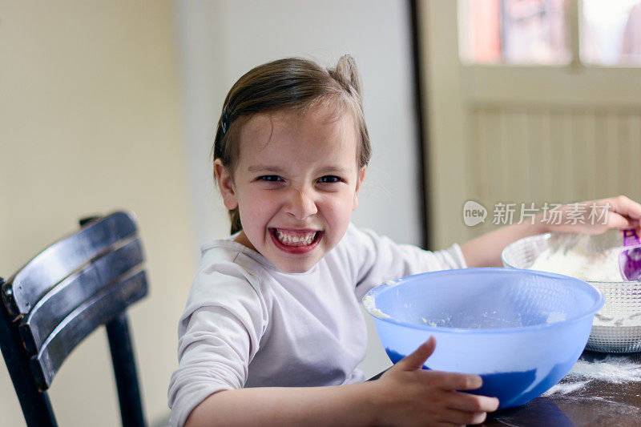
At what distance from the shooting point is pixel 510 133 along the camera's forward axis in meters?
1.96

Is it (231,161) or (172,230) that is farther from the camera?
(172,230)

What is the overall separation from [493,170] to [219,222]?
0.80 meters

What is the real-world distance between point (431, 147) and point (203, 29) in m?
0.75

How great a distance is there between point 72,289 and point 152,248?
38.8 inches

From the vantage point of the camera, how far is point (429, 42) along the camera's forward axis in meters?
2.04

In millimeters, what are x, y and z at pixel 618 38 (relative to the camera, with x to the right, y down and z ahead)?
(760, -447, 1764)

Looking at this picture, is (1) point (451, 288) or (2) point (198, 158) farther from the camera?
(2) point (198, 158)

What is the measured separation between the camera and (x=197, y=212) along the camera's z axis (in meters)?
2.03

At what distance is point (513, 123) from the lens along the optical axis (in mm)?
1952

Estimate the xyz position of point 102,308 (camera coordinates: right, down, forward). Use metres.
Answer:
(-0.31, 0.14, 0.99)

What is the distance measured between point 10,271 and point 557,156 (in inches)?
55.6

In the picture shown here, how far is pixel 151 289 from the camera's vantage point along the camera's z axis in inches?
74.4

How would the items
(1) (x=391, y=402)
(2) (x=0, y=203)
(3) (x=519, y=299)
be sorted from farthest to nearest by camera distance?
(2) (x=0, y=203) → (3) (x=519, y=299) → (1) (x=391, y=402)

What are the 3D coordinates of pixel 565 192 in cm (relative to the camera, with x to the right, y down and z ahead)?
(66, -6, 187)

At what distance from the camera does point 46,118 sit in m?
1.64

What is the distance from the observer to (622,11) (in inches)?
68.9

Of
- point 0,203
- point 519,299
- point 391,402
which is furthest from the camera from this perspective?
point 0,203

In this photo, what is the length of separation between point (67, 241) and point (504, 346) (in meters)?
0.62

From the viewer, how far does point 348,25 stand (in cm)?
175

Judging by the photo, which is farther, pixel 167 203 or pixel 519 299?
pixel 167 203

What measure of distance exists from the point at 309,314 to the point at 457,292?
0.59 feet

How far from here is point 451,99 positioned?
6.73 ft
